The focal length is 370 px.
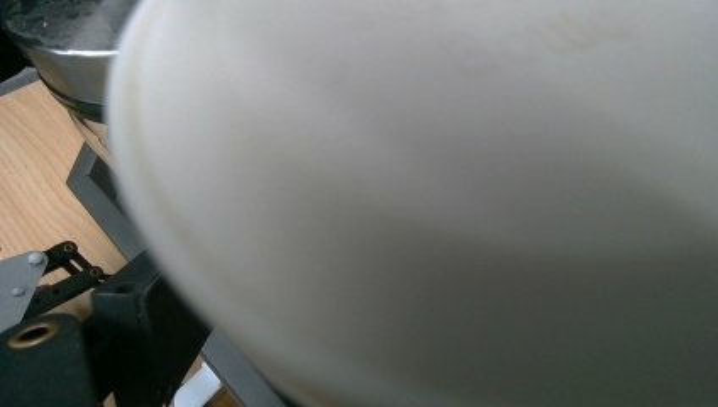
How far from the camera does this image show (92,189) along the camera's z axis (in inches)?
7.01

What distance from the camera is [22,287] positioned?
0.182 m

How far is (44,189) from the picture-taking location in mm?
344

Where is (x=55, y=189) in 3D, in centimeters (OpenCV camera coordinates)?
(-28.6, -1.3, 34.4)

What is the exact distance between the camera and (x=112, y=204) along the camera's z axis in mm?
174

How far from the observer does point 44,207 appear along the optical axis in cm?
33.4

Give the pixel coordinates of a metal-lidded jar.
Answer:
(60, 33)

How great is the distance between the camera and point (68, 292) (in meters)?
0.248

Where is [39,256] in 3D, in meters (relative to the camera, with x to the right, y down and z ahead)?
(-0.165, 0.028, 0.189)

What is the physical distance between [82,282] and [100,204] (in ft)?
0.396

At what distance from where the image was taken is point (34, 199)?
0.338 metres

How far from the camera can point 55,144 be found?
14.73 inches

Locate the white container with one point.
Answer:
(424,211)
